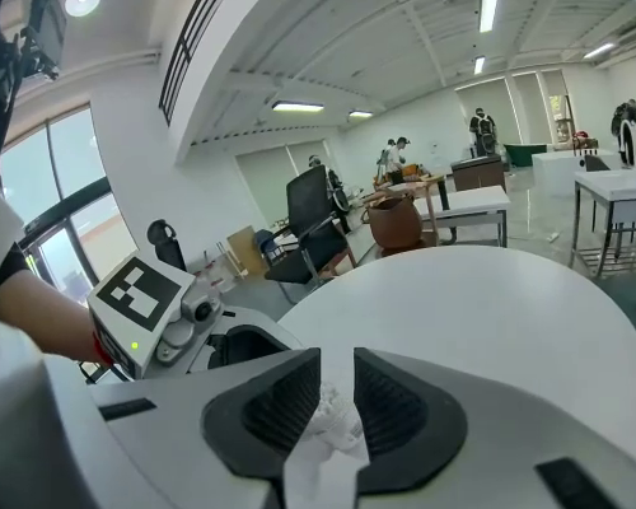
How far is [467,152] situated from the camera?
3.772 m

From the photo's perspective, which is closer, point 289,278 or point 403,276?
point 403,276

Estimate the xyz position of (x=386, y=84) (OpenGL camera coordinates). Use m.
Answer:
(1.465, 3.912, -3.348)

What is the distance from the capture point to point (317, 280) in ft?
3.764

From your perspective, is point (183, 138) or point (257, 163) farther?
point (257, 163)

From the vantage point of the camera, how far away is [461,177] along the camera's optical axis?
2372 millimetres

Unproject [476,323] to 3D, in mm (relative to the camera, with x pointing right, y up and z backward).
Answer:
(188, -85, -178)

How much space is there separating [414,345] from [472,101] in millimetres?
6296

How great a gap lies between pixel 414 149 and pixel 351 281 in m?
5.797

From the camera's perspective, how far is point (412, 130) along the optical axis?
4.340 meters

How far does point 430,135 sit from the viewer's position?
13.609 ft

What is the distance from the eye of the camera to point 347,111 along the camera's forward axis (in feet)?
14.372

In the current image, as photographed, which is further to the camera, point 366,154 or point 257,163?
point 366,154

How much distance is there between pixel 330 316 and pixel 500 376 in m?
0.253

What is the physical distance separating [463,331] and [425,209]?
1.042 metres

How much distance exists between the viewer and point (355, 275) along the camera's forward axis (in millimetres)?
400

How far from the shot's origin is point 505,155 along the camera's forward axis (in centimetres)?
324.9
